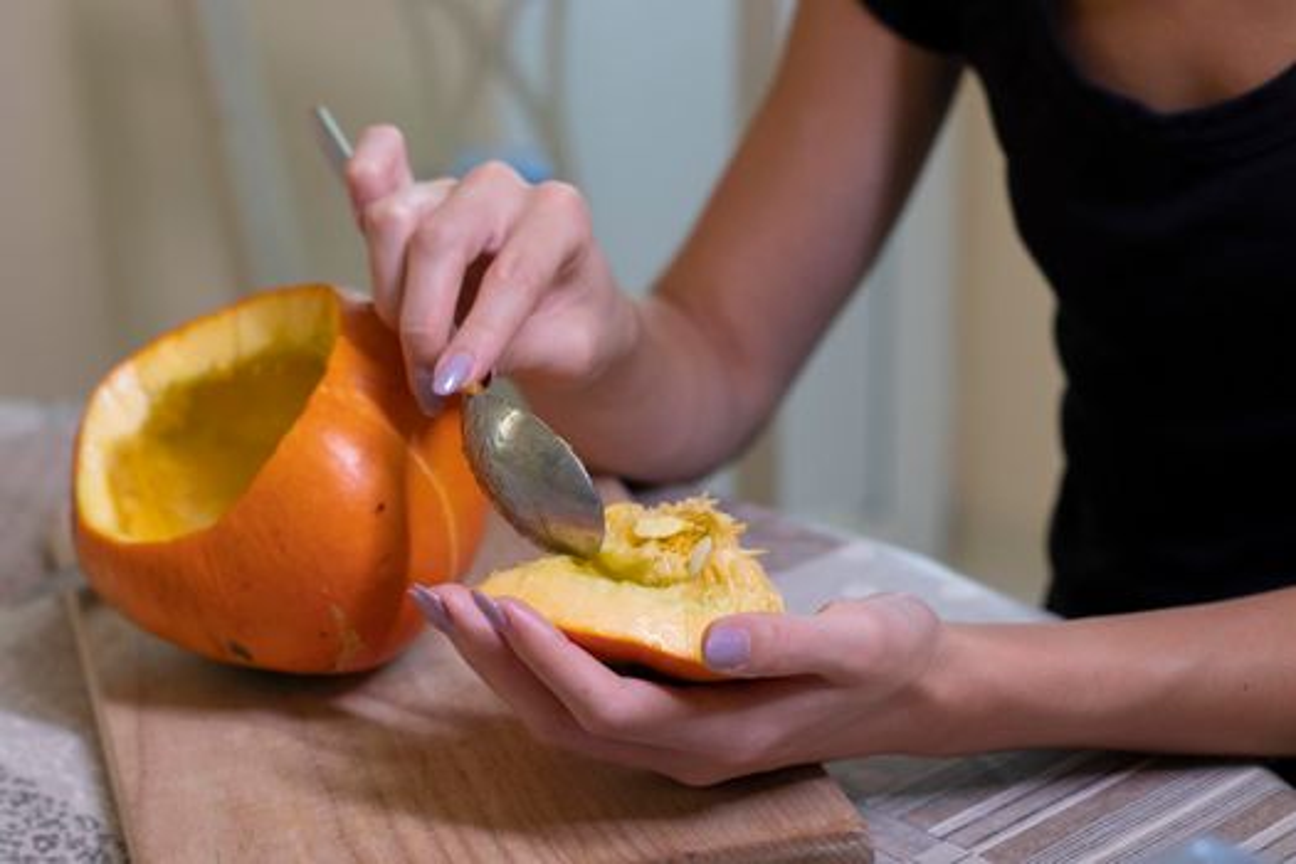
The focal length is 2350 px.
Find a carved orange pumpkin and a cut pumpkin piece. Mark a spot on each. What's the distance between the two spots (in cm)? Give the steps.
Carved orange pumpkin: pixel (272, 485), depth ≈ 87.4 cm
Cut pumpkin piece: pixel (648, 586), depth ≈ 80.3 cm
Gap across the image ≈ 14.3 cm
Depth gap = 87.4 − 80.3 = 7.1 cm
Straight-line distance = √(gap across the image² + depth gap²) = √(14.3² + 7.1²) = 16.0 cm
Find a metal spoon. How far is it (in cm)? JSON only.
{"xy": [512, 448], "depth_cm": 83.8}
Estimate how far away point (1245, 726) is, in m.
0.87
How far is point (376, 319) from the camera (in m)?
0.92
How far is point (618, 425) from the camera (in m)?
1.07
